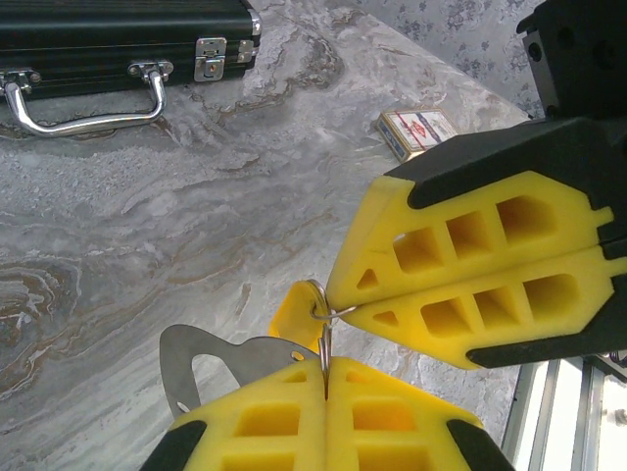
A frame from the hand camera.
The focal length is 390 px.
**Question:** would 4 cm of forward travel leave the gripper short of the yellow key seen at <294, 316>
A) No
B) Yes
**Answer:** A

